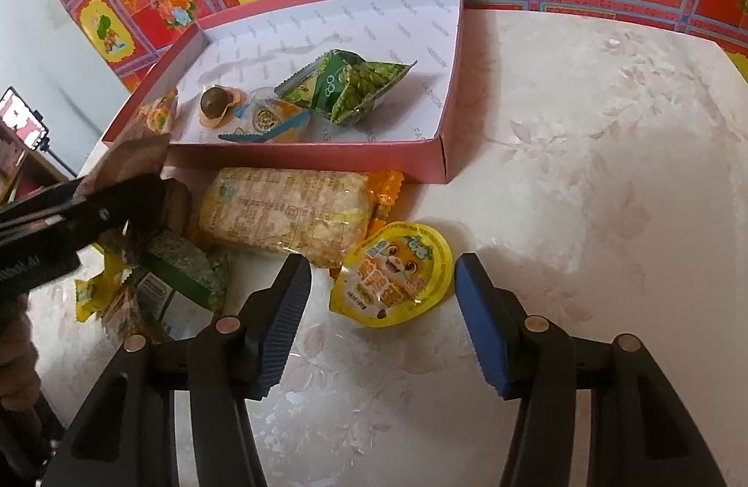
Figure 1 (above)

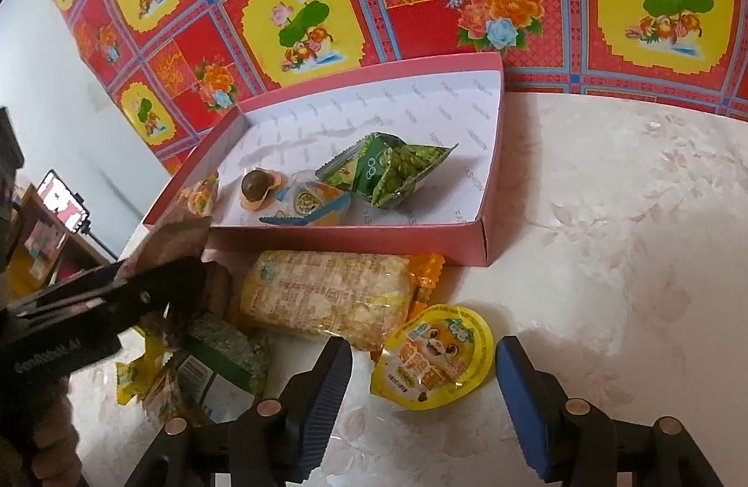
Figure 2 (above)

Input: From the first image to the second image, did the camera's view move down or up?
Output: up
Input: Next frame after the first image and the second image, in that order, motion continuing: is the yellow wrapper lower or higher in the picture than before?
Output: lower
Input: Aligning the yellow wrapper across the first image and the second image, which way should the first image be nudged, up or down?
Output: down
